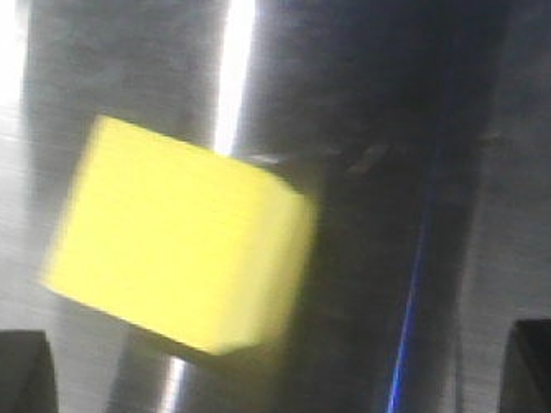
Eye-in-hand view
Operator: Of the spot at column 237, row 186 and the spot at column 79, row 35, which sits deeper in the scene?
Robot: the spot at column 79, row 35
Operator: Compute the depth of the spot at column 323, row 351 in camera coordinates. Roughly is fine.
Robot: About 30 cm from the camera.
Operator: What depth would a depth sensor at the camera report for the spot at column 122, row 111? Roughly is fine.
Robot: Somewhere near 33 cm.
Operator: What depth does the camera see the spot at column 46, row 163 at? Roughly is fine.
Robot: It's 33 cm away.
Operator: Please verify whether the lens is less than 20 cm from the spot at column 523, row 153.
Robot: no
